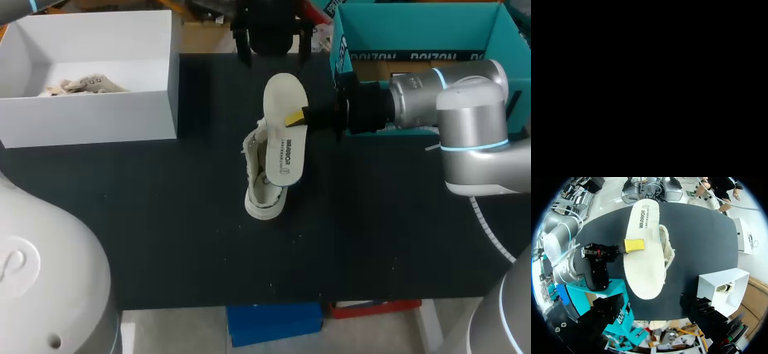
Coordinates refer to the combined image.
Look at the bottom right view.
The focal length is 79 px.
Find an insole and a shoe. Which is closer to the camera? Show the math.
Insole: pixel (644, 250), depth ≈ 15.3 cm
Shoe: pixel (668, 248), depth ≈ 24.7 cm
Compare the depths: 15.3 < 24.7
Closer: insole
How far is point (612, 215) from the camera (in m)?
0.302
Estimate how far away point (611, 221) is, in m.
0.310
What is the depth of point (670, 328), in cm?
122.6
